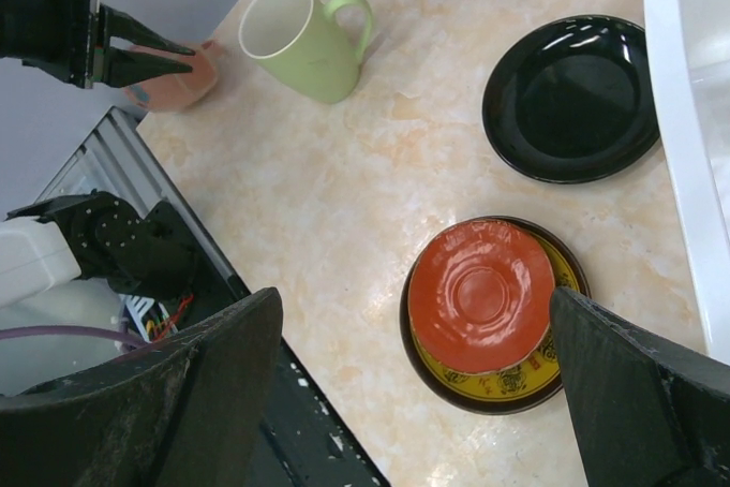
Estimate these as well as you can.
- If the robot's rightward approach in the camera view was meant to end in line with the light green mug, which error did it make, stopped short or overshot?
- Overshot.
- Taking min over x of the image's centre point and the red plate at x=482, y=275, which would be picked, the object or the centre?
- The centre.
